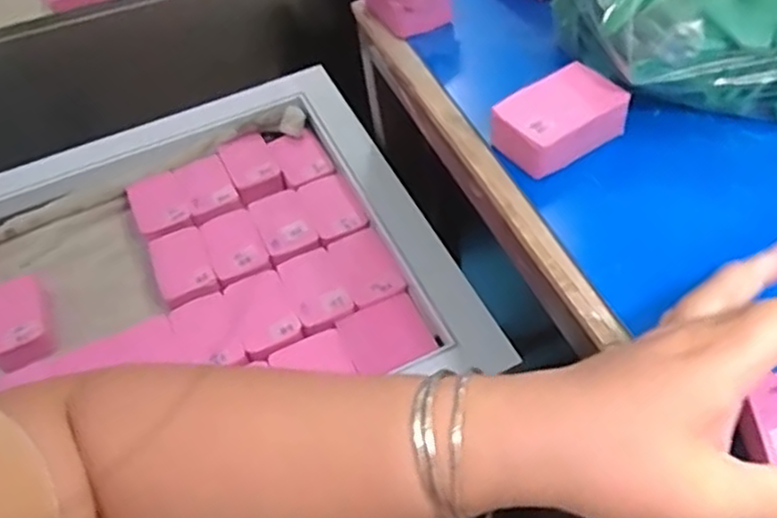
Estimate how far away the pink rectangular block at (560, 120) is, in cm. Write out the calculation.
Endpoints: (503, 155), (621, 87)
Actual span ≈ 8.0 cm
Span in pixels = √((621 - 503)² + (155 - 87)²) = 136 px
Focal length ≈ 710 px
Distance from the camera = focal length × actual span / span in pixels = 710 × 8.0 / 136 = 41.8 cm
